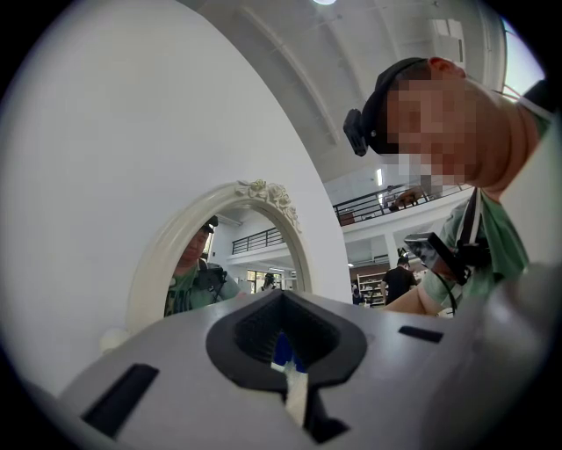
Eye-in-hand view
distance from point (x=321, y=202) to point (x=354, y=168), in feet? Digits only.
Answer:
13.0
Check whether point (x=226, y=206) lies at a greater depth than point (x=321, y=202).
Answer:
no
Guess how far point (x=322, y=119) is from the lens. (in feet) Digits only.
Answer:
11.4
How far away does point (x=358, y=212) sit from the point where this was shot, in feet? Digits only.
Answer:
12.7
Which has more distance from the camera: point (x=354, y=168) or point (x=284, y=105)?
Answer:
point (x=354, y=168)
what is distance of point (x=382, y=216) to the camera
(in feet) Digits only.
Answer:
9.9
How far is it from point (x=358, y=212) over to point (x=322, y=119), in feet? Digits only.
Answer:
10.4
